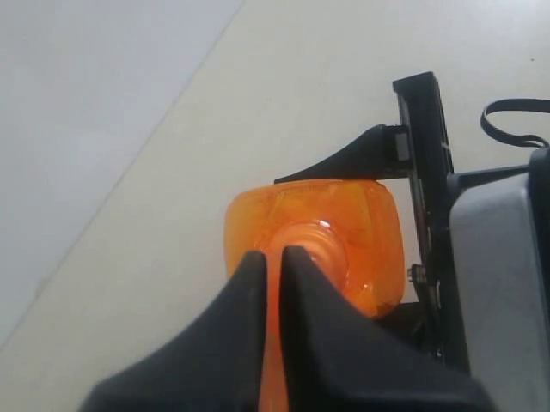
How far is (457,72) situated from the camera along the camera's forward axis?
470mm

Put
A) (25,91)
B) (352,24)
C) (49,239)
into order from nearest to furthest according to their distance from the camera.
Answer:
(25,91) < (49,239) < (352,24)

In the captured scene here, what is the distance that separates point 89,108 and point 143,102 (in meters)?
0.08

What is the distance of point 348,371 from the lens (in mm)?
62

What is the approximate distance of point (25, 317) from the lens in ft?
1.42

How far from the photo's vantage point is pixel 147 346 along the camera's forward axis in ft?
1.34

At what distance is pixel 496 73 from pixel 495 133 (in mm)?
79

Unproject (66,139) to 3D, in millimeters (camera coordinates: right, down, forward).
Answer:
(-199, -46, 411)

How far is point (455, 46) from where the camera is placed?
48.5 centimetres

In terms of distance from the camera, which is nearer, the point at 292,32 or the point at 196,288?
the point at 196,288

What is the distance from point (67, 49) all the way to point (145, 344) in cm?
28.2

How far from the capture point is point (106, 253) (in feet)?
1.50

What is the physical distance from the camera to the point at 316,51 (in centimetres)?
52.2

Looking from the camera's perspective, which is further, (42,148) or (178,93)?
(178,93)

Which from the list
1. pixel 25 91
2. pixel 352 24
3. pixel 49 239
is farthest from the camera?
pixel 352 24

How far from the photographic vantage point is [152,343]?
1.339ft

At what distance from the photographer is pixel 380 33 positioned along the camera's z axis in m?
0.51

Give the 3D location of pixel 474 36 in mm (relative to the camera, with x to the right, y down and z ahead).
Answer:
(229, -171, 485)

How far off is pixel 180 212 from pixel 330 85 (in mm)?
227

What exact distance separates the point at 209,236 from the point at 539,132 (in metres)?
0.35

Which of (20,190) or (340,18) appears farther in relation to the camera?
(340,18)

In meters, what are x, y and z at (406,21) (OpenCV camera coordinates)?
(0.161, -0.199, 0.513)

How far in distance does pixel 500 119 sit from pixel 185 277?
359 mm
